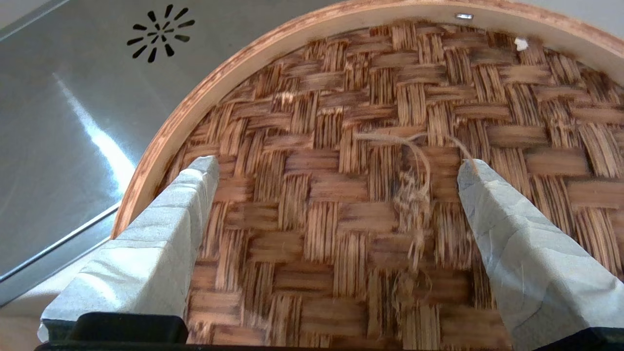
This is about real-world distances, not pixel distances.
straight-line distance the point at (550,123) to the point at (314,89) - 4 inches
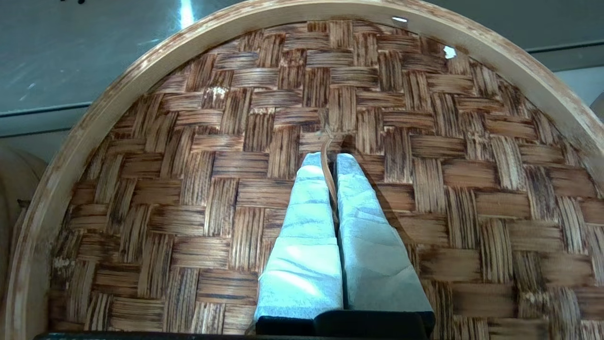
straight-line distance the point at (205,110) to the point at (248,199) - 2 inches
